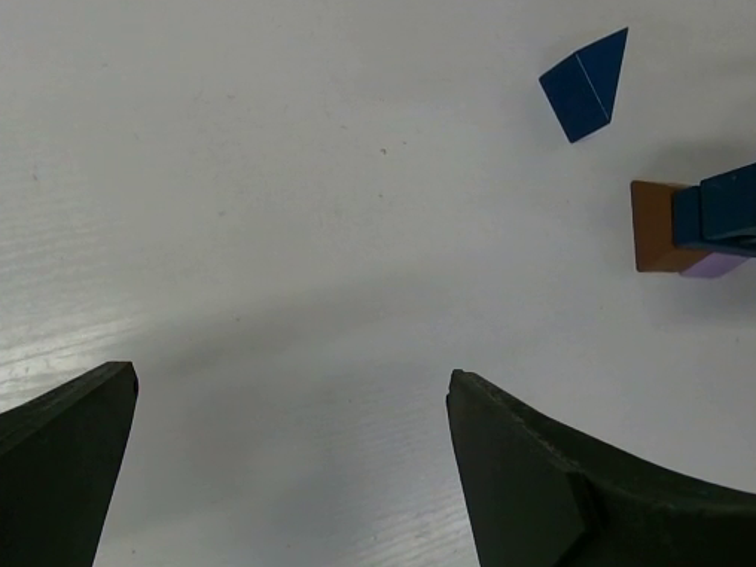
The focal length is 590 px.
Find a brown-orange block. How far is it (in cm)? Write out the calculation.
Location: (657, 252)
Edge pixels: (667, 183), (673, 270)
Apparent span = √((673 - 667)² + (270 - 183)²) = 87 px
Real span ≈ 4.9 cm
Distance = focal length × real span / apparent span = 590 × 4.9 / 87 = 33.2 cm
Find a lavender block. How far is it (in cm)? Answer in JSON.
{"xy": [716, 265], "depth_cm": 32.7}
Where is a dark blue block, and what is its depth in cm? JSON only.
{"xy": [743, 200], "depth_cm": 27.2}
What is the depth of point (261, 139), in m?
0.270
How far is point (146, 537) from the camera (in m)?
0.242
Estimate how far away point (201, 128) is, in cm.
26.3
